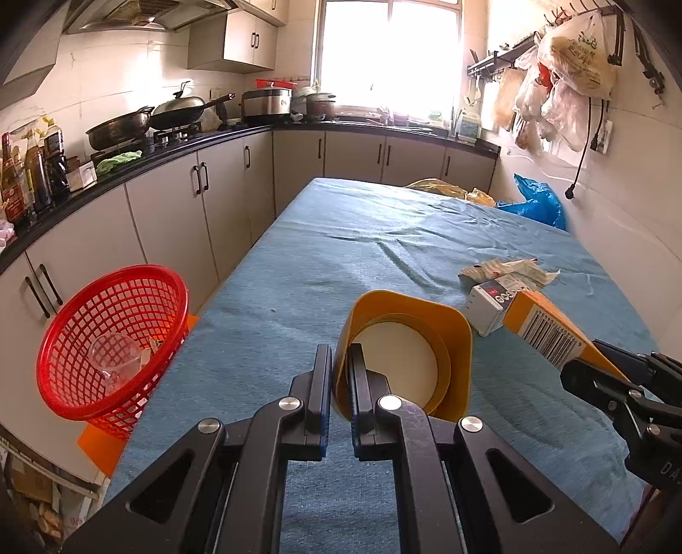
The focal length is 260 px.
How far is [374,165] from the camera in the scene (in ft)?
4.876

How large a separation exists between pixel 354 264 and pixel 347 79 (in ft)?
6.950

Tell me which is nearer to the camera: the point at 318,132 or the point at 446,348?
the point at 446,348

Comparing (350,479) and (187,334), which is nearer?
(350,479)

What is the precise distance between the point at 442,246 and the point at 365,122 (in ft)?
5.511

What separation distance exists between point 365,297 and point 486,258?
0.971 ft

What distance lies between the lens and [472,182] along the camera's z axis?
4.595 ft

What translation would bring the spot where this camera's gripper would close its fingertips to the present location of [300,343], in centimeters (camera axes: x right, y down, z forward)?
(-3.0, 1.2, 6.6)

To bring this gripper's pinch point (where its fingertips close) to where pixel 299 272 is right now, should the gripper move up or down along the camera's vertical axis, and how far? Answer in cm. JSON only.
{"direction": "up", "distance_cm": 4.6}

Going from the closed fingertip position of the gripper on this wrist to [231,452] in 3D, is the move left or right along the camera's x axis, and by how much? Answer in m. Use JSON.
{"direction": "left", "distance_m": 0.032}

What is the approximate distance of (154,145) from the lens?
765mm

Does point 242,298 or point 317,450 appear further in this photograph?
point 242,298

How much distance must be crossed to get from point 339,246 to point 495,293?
0.188 m

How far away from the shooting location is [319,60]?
1.559m

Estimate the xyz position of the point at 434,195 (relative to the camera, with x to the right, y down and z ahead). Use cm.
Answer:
(21.0, -19.5, 53.2)

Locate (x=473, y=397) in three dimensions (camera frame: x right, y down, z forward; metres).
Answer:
(0.099, 0.085, 0.163)

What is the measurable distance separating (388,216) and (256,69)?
204.1 centimetres

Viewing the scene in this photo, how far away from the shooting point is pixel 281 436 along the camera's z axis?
6.7cm

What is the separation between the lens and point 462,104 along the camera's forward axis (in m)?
1.463

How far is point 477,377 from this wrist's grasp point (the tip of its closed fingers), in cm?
12.5

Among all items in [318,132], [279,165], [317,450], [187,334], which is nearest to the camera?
[317,450]

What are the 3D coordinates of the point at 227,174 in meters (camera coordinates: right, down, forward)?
(-0.550, -0.536, 1.124)

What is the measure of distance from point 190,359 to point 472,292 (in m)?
0.243

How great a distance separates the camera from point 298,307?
0.228 metres

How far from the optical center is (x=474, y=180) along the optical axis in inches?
54.67

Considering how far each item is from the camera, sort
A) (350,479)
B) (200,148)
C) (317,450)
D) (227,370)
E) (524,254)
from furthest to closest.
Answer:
(200,148) → (524,254) → (227,370) → (350,479) → (317,450)

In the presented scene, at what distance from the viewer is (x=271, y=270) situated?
0.267 meters
